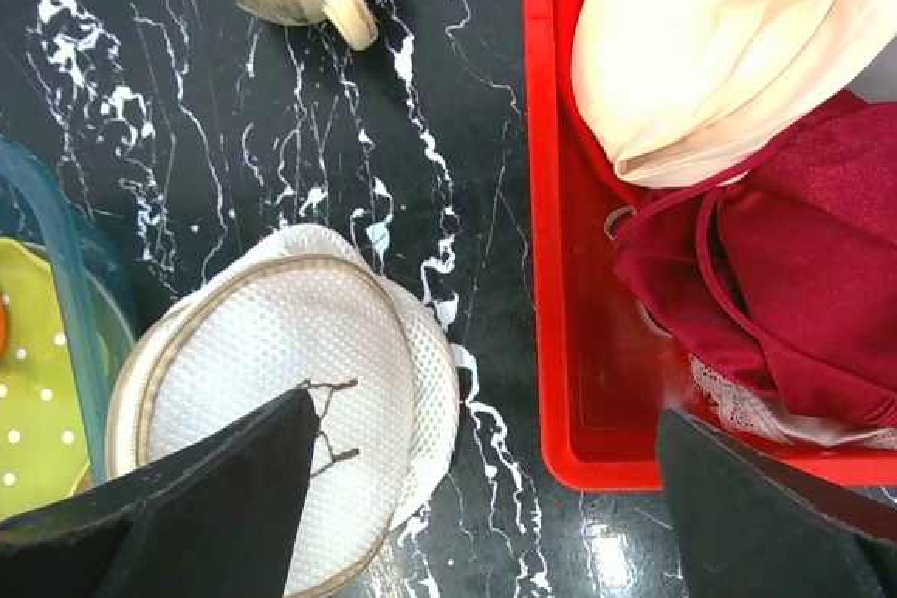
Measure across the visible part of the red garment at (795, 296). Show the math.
Actual span: about 12.0 cm
Edge pixels: (795, 124), (795, 412)
Span in the image = 412 - 124 = 288 px
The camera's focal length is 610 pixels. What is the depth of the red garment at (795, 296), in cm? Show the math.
Distance from the camera = focal length * actual span / span in the image = 610 * 12.0 / 288 = 25.4 cm
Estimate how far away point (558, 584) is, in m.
0.35
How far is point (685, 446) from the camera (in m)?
0.13
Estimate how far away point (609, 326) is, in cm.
34.5
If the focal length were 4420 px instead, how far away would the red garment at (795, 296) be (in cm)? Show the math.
Distance from the camera = focal length * actual span / span in the image = 4420 * 12.0 / 288 = 184.2 cm
